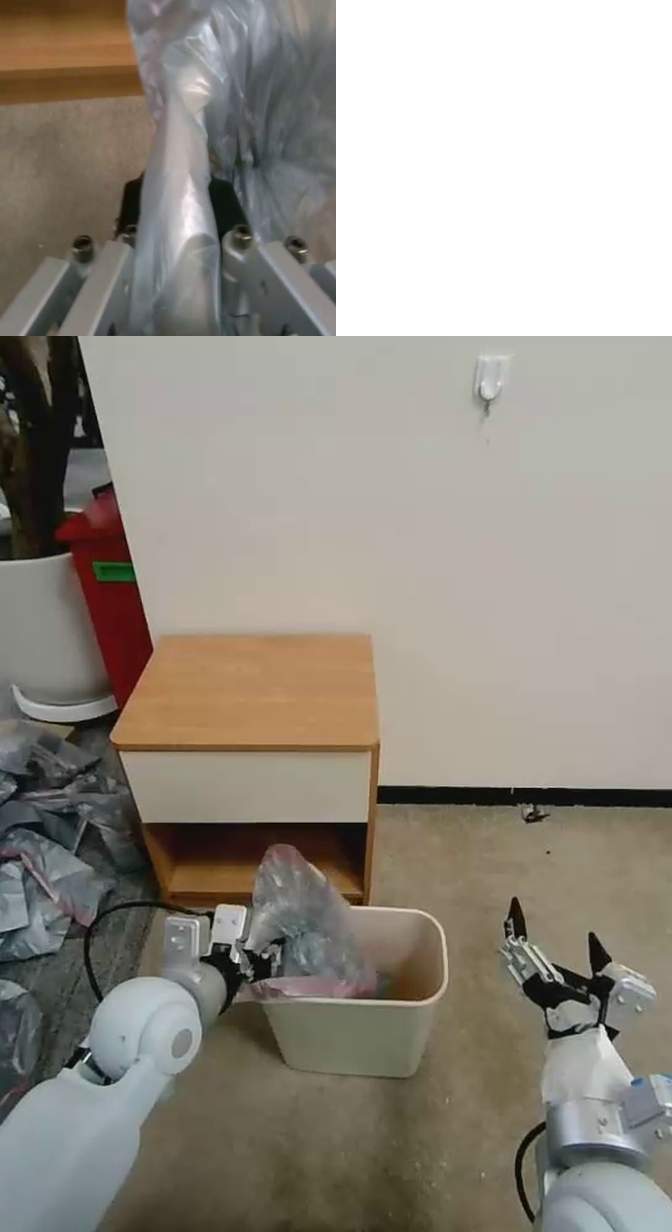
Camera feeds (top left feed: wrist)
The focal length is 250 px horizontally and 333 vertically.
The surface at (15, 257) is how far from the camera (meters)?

It's 0.277 m away.

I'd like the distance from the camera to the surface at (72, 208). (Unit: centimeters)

That's 30.6 cm.

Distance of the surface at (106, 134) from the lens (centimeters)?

Around 37.0 cm.

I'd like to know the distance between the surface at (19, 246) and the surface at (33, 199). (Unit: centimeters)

They're about 4.3 cm apart.

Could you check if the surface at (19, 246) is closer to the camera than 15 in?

yes

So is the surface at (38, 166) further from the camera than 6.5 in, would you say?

yes

